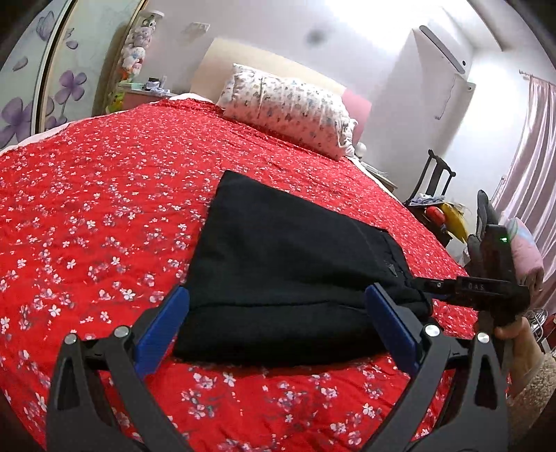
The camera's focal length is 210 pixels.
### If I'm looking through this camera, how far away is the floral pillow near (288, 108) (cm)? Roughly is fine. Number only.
96

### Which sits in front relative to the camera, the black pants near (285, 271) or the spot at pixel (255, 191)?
black pants near (285, 271)

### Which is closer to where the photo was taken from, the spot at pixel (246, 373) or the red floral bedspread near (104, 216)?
spot at pixel (246, 373)

